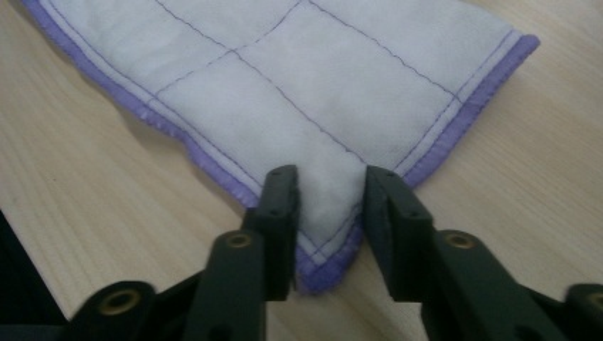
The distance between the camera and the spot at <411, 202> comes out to 7.5 centimetres.
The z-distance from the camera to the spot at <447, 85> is 10.8 centimetres.
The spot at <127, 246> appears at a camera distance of 11.4 centimetres.
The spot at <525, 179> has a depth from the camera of 11.7 centimetres.
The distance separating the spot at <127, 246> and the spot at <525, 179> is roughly 15.2 centimetres.
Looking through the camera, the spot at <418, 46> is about 11.9 centimetres away.
